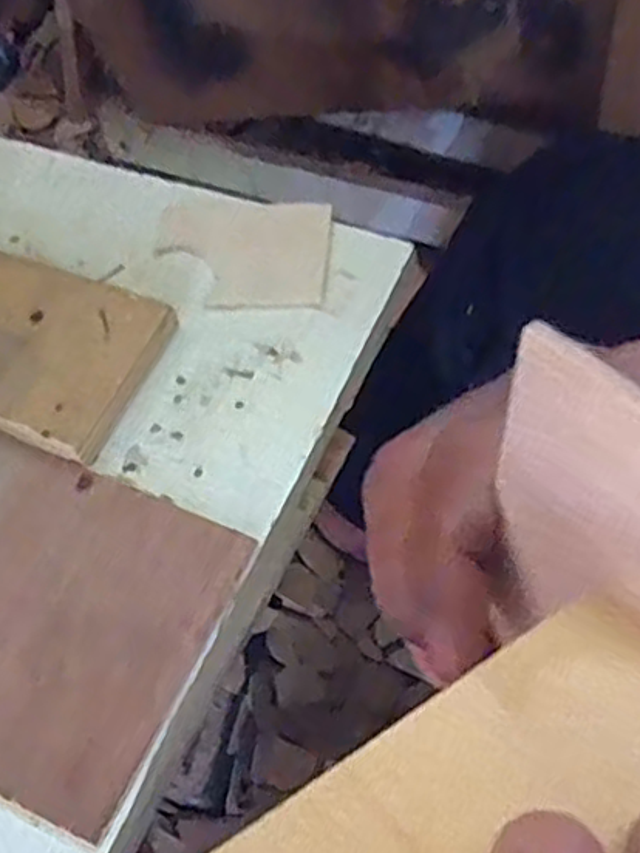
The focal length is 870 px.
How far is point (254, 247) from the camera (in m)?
0.484
